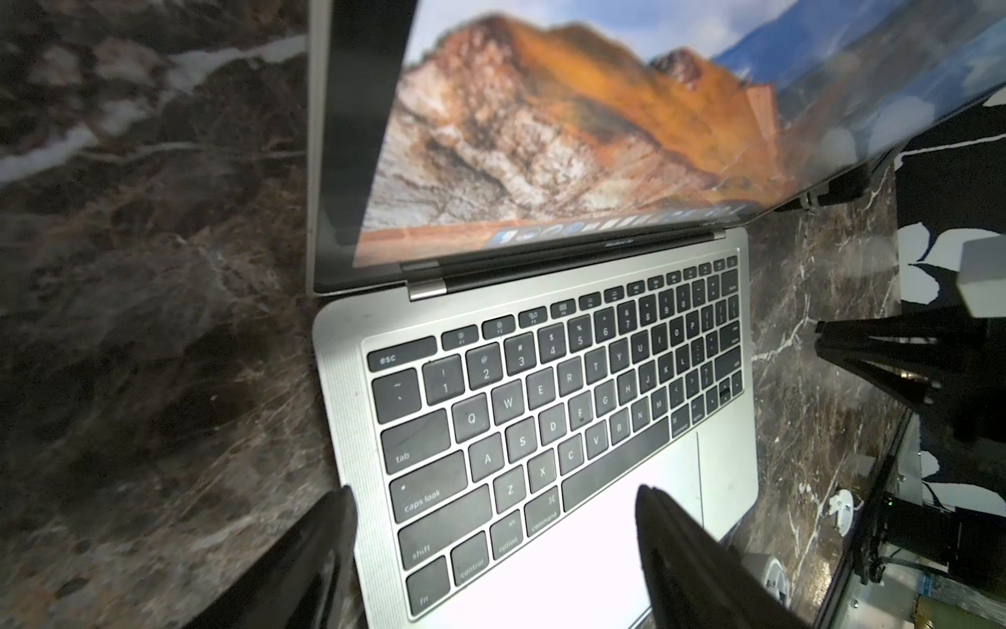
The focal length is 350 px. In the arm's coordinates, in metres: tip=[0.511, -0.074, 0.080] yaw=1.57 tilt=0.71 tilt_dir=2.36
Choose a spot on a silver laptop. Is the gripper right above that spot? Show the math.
Silver laptop: pixel (532, 339)
Going straight down, the gripper lands at: (428, 444)
Gap right in the picture ≈ 0.049 m
Gap up in the picture ≈ 0.036 m
Picture right, in the arm's axes = (cos(yaw), sin(yaw)) = (cos(1.57), sin(1.57)) = (0.001, 1.000)
Picture up, in the arm's axes = (-sin(yaw), cos(yaw)) = (-1.000, 0.001)
Move = gap right · picture right + gap up · picture up = 0.049 · (0.001, 1.000) + 0.036 · (-1.000, 0.001) = (-0.036, 0.049) m
Target = tip + move = (0.511, -0.074) + (-0.036, 0.049) = (0.475, -0.025) m
Length of the move = √((-0.036)² + 0.049²) = 0.061 m
Lined up (within 0.02 m)? 0.061 ≥ 0.02, so no
